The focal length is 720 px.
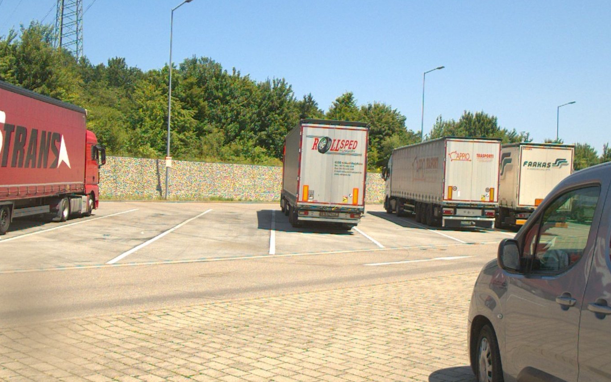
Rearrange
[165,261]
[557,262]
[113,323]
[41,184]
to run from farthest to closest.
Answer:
[41,184], [165,261], [113,323], [557,262]

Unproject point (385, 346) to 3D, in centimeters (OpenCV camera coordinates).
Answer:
(77, 142, 691)

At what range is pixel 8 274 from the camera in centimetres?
1312

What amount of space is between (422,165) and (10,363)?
106 ft

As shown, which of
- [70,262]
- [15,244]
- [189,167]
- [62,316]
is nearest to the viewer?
[62,316]

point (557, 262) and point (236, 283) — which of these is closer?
point (557, 262)

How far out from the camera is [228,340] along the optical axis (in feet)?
22.5

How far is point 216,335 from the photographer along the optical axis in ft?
23.2

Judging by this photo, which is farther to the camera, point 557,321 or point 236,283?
point 236,283

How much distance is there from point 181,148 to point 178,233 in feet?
96.0

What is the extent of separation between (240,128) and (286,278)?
4512cm

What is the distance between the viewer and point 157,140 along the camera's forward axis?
2001 inches

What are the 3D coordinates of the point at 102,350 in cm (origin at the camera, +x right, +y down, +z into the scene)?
(-178, 133, 626)

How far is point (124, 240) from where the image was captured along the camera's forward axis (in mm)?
20591

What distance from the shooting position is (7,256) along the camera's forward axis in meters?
15.7

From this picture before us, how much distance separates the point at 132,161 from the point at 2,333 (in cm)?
4094

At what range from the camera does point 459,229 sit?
3327cm

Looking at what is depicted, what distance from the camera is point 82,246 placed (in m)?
18.3

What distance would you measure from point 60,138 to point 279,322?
1888cm

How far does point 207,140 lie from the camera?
54.1m

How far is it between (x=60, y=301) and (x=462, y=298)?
18.3ft

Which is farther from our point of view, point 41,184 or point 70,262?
point 41,184

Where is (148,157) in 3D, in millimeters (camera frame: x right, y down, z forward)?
(-10939, -2250, 50109)
